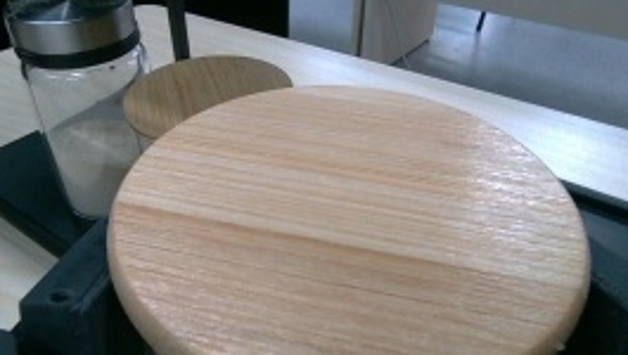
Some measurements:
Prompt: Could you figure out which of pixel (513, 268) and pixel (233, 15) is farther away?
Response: pixel (233, 15)

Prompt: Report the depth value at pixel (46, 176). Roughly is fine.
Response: 11 inches

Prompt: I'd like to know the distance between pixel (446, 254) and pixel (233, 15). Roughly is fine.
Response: 52 inches

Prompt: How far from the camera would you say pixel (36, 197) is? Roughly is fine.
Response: 11 inches

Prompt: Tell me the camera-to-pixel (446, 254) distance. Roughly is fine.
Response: 3 inches

